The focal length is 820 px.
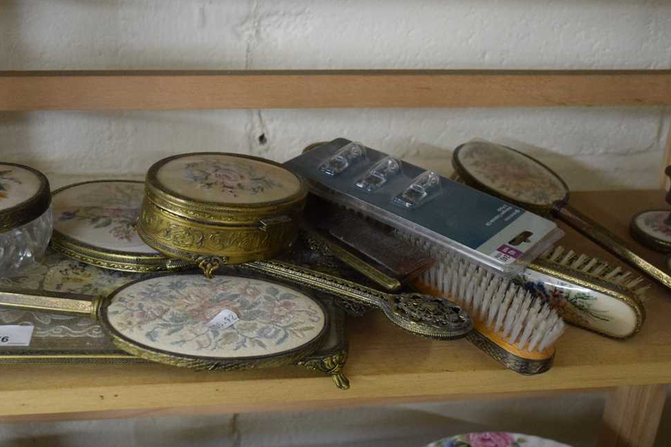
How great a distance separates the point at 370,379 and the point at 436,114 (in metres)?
0.44

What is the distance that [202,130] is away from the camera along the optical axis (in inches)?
35.6

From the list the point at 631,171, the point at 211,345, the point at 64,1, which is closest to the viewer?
the point at 211,345

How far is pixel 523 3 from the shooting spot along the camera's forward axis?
0.91 meters

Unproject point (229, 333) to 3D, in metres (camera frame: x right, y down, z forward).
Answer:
(-0.07, 0.08, 0.57)

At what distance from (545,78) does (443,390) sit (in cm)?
37

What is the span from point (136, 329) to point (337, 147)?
282 mm

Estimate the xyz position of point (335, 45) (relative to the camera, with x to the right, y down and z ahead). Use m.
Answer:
(0.00, -0.19, 0.89)

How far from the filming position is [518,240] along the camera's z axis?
2.07 ft

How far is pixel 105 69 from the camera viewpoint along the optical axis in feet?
2.75

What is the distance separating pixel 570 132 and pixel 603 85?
0.17 metres

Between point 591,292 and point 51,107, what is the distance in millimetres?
495

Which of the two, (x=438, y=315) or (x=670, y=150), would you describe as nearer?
(x=438, y=315)

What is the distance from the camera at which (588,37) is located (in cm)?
94

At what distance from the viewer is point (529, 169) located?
83 centimetres

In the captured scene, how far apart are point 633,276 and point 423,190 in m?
0.20

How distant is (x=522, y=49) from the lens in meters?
0.93

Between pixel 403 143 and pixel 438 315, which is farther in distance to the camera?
pixel 403 143

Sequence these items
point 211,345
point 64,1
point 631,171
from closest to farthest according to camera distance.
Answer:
point 211,345 → point 64,1 → point 631,171

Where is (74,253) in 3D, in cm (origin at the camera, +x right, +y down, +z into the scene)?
(-21, 2, 66)

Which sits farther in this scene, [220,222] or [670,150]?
[670,150]

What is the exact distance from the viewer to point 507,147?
87 centimetres

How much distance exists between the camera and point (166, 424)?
1066mm
